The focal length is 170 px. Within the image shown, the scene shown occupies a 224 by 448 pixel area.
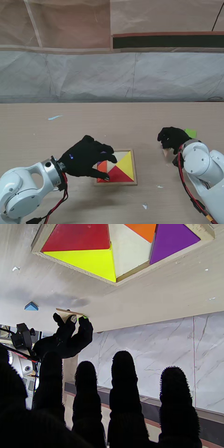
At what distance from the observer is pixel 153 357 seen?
2.184 feet

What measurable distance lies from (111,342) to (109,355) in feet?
0.211

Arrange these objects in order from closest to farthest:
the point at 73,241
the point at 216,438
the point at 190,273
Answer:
the point at 73,241 < the point at 190,273 < the point at 216,438

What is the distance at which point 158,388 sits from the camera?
2.075ft

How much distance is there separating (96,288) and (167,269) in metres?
0.144

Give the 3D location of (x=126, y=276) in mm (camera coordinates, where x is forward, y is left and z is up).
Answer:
(291, -22, 98)

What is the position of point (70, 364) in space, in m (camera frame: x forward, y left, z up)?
(1.091, 0.276, -0.186)

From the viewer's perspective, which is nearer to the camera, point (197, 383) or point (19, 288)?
point (19, 288)

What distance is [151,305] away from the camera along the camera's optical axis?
0.453 metres

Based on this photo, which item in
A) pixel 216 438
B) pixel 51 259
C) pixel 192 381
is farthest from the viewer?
pixel 192 381

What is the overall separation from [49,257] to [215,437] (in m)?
0.590

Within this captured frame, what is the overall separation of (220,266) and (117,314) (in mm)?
308

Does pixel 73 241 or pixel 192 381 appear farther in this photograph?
pixel 192 381

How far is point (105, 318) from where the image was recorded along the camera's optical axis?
0.588 metres

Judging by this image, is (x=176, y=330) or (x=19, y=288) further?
(x=176, y=330)

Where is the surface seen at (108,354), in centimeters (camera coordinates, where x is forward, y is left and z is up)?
(83.9, 2.1, -9.3)

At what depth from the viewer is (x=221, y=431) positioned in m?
0.481

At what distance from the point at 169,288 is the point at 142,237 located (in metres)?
0.175

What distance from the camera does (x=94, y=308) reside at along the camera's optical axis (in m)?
0.488

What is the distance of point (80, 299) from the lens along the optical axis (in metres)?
0.431

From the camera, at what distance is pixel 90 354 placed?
37.16 inches

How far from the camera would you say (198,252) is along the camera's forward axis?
0.247 m

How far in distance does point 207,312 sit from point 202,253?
0.271m
